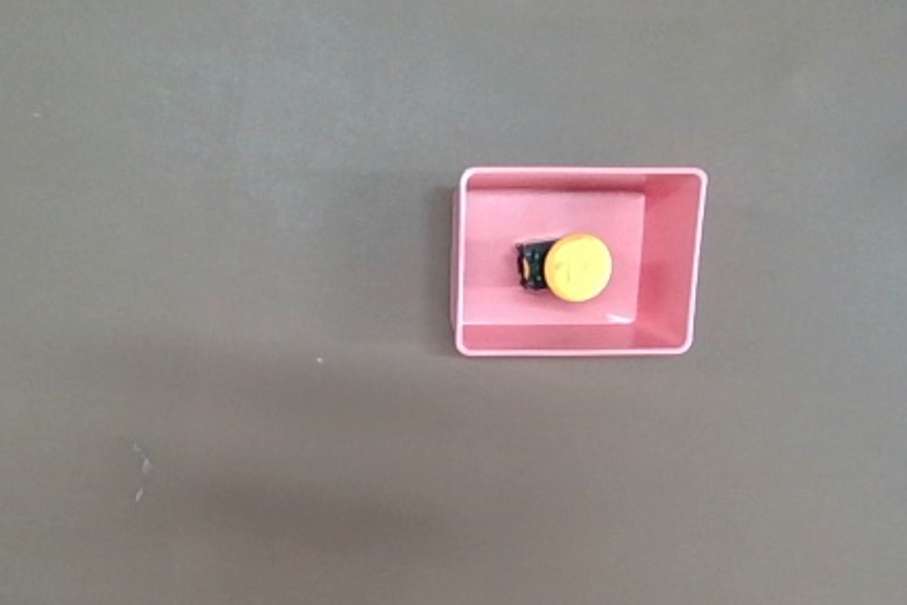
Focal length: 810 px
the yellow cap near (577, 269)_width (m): 0.038
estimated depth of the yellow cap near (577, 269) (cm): 46.7
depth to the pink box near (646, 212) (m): 0.538
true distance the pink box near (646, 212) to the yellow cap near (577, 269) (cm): 11.1
